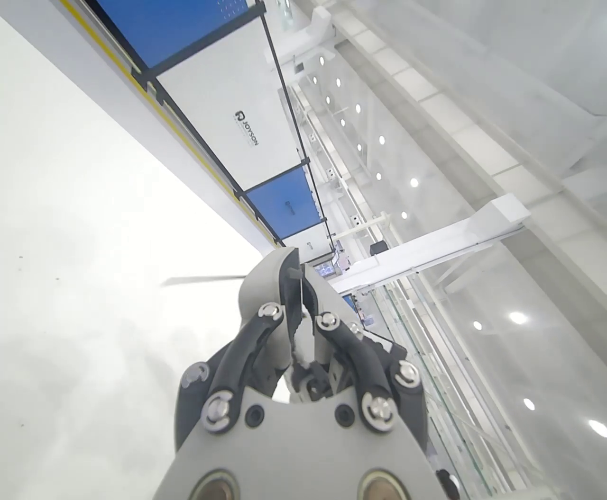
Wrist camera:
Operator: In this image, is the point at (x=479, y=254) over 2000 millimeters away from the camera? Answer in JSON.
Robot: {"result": true}
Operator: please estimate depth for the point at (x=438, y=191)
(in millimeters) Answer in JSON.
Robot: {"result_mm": 4187}
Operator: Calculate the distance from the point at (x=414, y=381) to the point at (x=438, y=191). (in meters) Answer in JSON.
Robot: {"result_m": 5.118}
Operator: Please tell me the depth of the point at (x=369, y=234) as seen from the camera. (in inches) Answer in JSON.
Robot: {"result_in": 231.0}
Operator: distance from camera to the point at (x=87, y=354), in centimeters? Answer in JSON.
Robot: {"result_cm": 19.2}
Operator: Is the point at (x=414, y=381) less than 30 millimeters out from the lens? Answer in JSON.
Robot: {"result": false}
